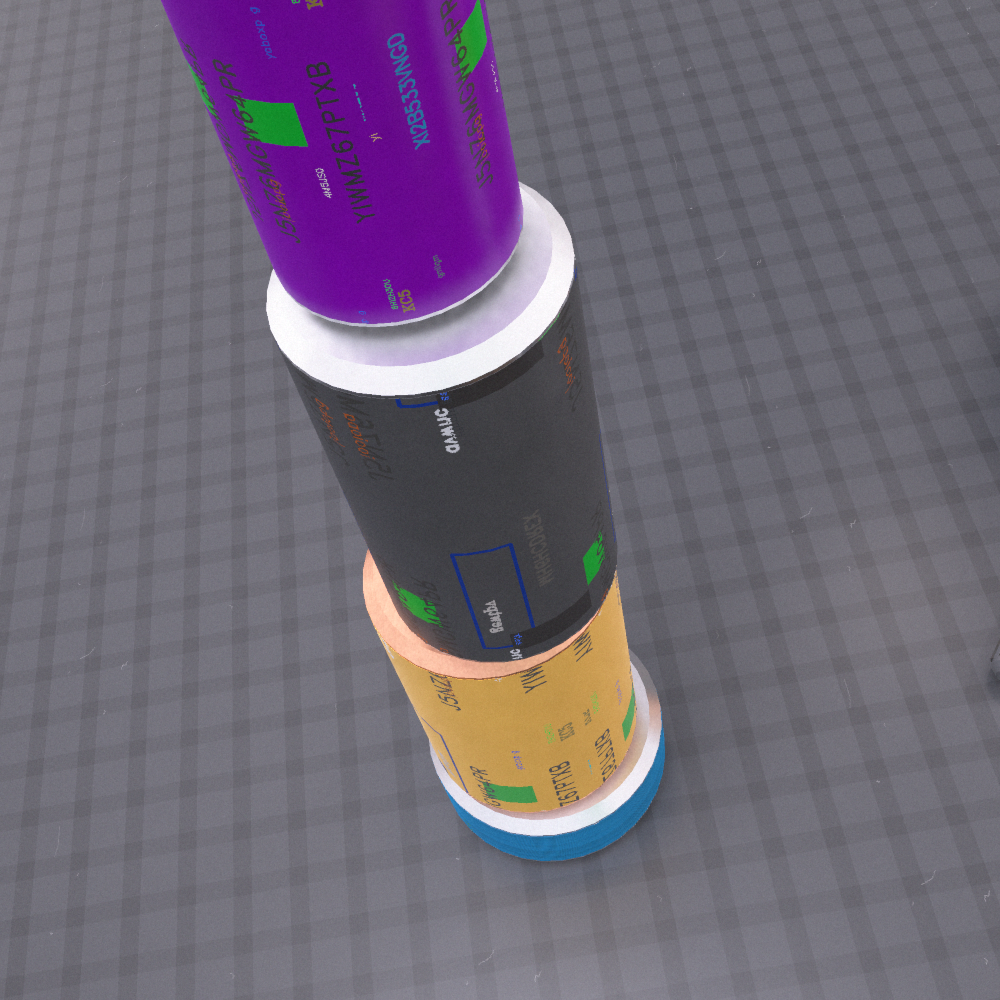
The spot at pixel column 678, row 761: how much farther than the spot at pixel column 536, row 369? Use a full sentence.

Behind the spot at pixel column 536, row 369, at a greater camera distance, sits the spot at pixel column 678, row 761, by 0.217 meters.

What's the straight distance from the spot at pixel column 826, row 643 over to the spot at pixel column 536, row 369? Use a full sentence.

The estimated distance from the spot at pixel column 536, row 369 to the spot at pixel column 826, row 643 is 0.276 meters.

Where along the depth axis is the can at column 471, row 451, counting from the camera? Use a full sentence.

The estimated depth of the can at column 471, row 451 from the camera is 0.263 meters.

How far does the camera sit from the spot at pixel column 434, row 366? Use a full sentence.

In this image, the depth of the spot at pixel column 434, row 366 is roughly 0.245 meters.

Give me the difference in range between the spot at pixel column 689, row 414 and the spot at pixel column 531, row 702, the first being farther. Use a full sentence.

How much farther the spot at pixel column 689, row 414 is than the spot at pixel column 531, row 702 from the camera: 0.202 meters.

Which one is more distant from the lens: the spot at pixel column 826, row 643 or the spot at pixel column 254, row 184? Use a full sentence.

Between the spot at pixel column 826, row 643 and the spot at pixel column 254, row 184, the one lying at greater depth is the spot at pixel column 826, row 643.

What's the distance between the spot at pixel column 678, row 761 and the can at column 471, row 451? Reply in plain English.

Straight-line distance, the spot at pixel column 678, row 761 to the can at column 471, row 451: 0.246 meters.

